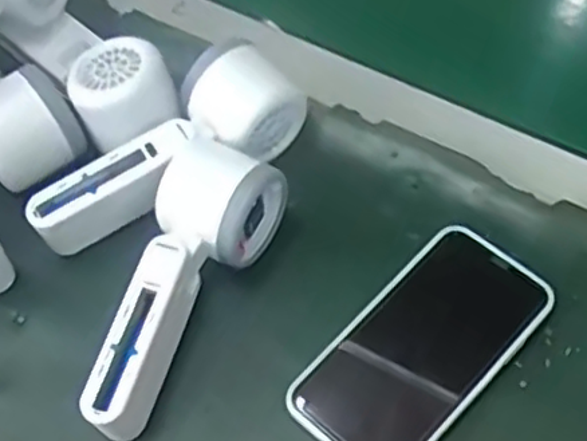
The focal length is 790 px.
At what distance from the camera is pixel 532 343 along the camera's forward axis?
1.355ft

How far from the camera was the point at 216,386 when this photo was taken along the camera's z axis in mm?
400

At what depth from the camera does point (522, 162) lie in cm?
46.9

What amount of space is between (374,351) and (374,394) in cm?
2.4

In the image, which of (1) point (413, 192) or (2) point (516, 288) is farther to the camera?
(1) point (413, 192)

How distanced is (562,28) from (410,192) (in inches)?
13.64

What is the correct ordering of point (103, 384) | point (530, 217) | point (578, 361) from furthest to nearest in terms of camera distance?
point (530, 217), point (578, 361), point (103, 384)

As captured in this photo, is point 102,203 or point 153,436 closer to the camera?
point 153,436

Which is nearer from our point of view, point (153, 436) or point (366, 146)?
point (153, 436)

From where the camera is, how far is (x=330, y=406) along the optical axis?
39.3 centimetres

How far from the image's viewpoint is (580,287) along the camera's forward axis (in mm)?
426

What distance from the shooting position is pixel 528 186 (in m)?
0.461

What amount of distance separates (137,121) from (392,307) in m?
0.178

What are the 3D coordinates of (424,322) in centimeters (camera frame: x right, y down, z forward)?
(6.9, 5.4, 41.5)

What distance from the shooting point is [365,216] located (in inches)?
17.85

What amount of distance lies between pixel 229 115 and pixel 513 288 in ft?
0.608

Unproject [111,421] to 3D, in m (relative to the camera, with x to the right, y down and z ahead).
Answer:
(-0.086, 0.095, 0.362)

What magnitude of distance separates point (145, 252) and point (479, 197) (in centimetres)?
19.4

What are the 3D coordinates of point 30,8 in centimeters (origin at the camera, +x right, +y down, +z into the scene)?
(-15.9, -12.6, 49.4)

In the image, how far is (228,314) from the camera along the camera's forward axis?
418mm

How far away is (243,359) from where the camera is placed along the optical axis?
15.92 inches

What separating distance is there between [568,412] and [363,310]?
117 millimetres

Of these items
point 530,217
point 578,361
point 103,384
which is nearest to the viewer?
point 103,384
